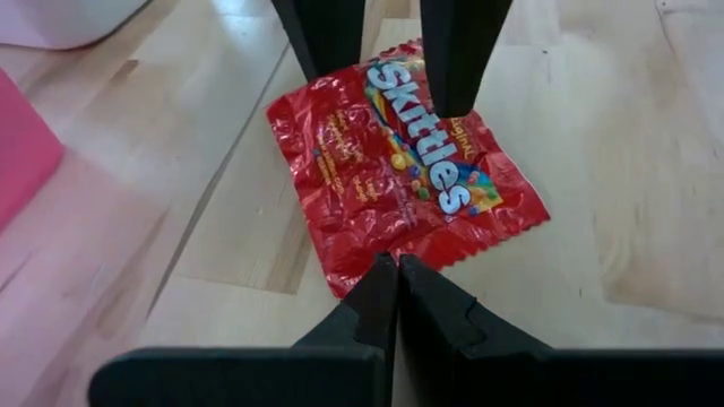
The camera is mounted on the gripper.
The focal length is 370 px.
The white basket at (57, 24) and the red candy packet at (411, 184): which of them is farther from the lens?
white basket
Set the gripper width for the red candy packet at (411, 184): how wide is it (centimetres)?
6.8
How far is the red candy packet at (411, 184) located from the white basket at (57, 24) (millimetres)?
211
